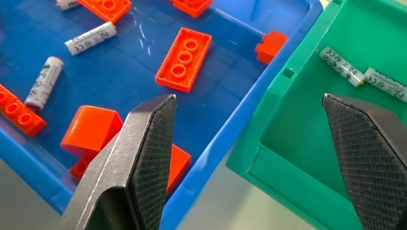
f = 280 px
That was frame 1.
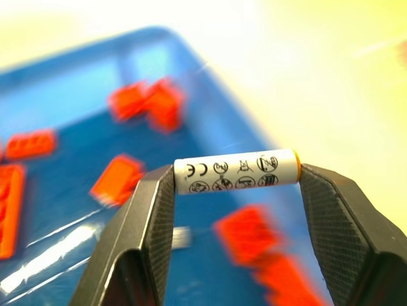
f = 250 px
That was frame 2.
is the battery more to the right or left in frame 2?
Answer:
Right
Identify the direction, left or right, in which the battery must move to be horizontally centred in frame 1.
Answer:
Right
